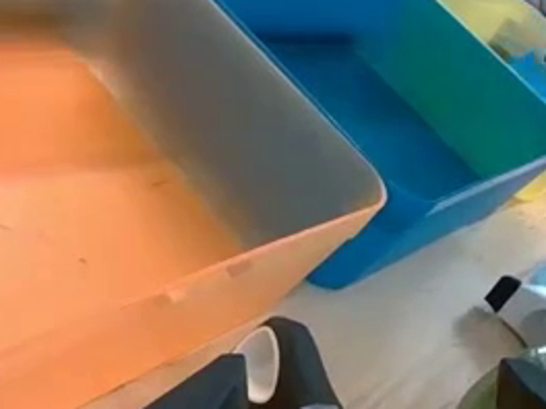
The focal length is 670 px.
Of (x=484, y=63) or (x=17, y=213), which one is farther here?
(x=484, y=63)

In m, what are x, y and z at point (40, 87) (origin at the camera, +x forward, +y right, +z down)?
(0.310, -0.102, -0.050)

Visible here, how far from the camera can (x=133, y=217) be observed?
0.278 meters

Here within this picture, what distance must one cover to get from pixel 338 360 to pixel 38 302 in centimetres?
12.3

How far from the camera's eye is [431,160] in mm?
472

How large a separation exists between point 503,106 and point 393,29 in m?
0.104

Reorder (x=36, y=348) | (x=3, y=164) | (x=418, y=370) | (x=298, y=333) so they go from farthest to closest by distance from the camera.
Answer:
(x=418, y=370), (x=3, y=164), (x=298, y=333), (x=36, y=348)

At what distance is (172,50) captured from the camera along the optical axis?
1.005 feet

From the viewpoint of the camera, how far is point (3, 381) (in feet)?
0.490

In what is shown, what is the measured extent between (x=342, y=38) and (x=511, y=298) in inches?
10.23

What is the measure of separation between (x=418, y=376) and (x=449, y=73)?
10.70 inches

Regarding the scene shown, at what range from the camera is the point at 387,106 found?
50.0cm

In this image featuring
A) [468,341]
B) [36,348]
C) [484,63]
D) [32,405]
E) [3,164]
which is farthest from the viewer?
[484,63]

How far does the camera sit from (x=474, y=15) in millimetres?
633

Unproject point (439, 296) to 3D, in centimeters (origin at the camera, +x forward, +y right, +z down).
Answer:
(35.5, 9.1, 5.0)

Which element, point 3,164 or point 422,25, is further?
point 422,25

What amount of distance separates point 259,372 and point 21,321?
0.079 meters

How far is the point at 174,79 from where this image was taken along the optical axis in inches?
12.17

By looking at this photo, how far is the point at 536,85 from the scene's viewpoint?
2.147 ft

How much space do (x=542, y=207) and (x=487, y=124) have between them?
0.306 feet

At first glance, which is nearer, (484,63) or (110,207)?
(110,207)

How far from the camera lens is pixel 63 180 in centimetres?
27.4

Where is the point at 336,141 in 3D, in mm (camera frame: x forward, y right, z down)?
(256, 24, -23)
